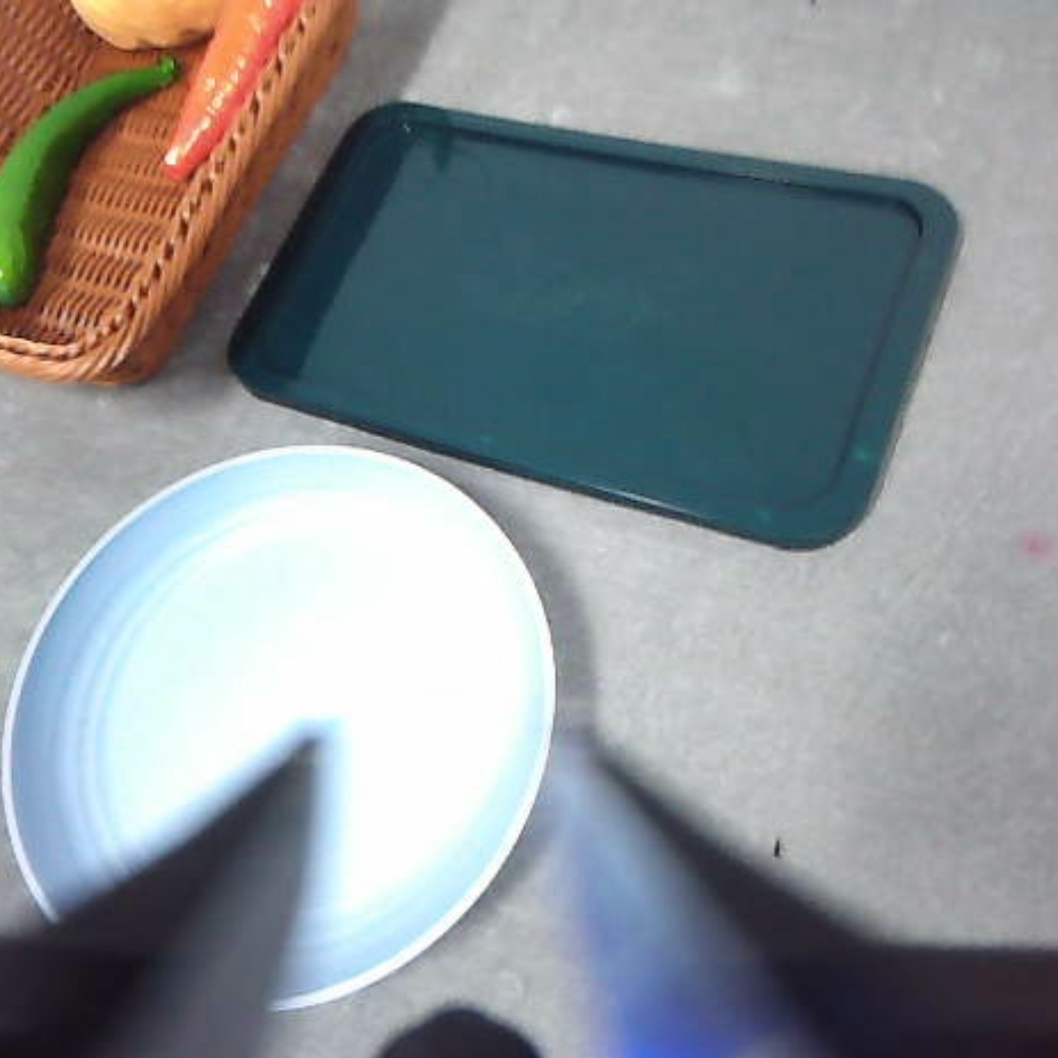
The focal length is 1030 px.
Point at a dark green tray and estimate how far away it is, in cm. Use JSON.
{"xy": [608, 309], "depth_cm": 41.3}
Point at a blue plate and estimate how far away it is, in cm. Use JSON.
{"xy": [245, 620], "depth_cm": 39.5}
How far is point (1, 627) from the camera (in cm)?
42.0
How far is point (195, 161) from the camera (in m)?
0.441
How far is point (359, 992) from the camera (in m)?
0.331
